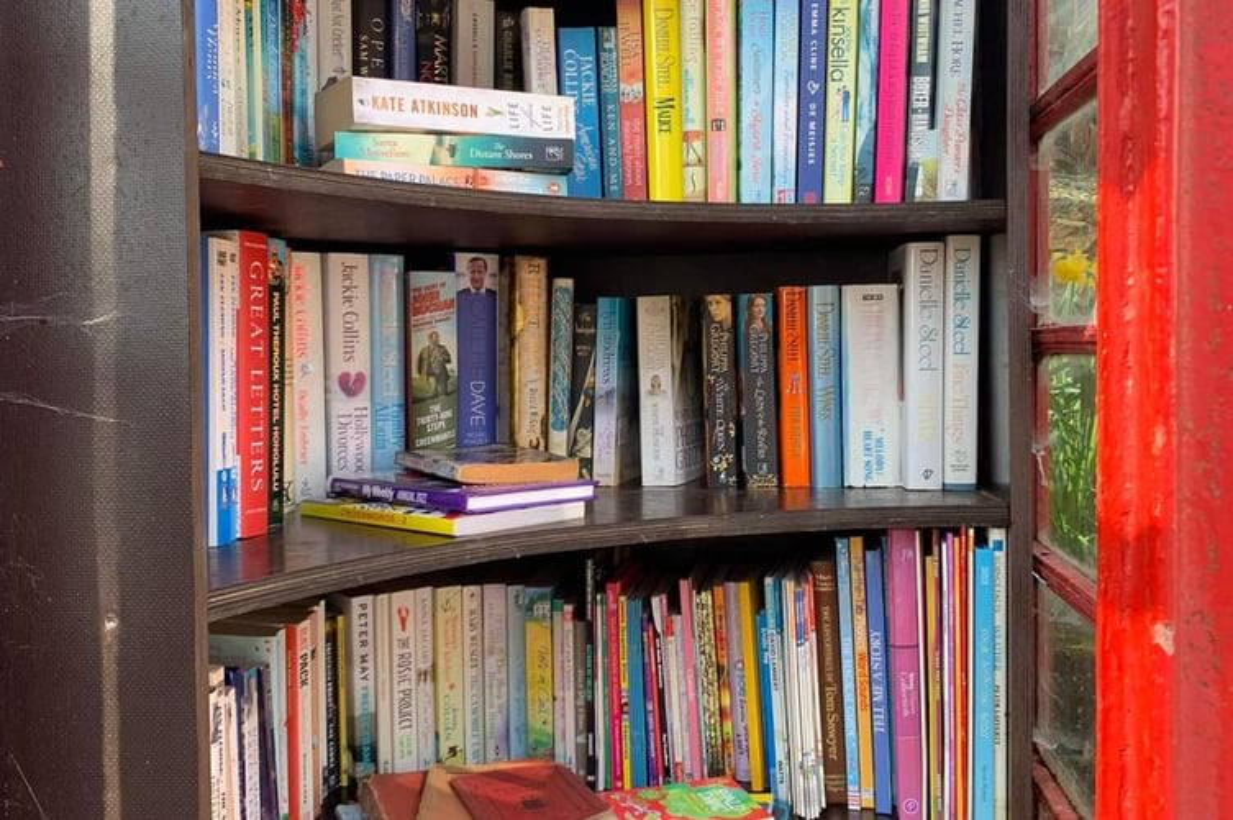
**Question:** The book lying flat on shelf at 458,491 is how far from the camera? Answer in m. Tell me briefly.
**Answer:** Roughly 1.47 meters.

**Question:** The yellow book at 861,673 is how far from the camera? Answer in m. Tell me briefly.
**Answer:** Roughly 1.62 meters.

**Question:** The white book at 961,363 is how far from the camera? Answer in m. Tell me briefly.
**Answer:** Roughly 1.62 meters.

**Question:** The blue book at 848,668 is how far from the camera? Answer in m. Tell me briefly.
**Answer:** Roughly 1.62 meters.

